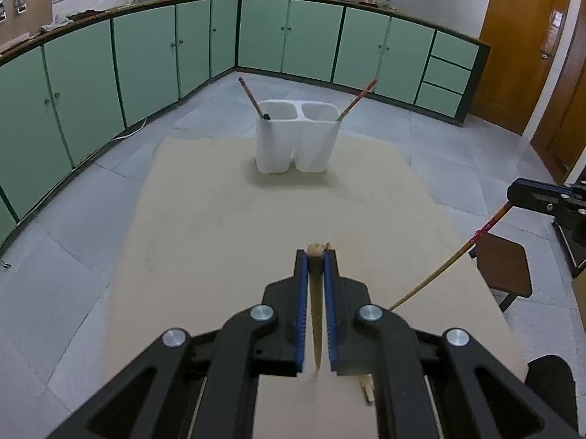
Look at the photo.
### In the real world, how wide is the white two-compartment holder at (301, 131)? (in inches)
5.6 in.

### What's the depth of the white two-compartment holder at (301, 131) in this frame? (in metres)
0.485 m.

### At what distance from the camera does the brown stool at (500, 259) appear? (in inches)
31.9 in.

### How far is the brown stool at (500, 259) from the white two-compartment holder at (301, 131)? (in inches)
32.3 in.

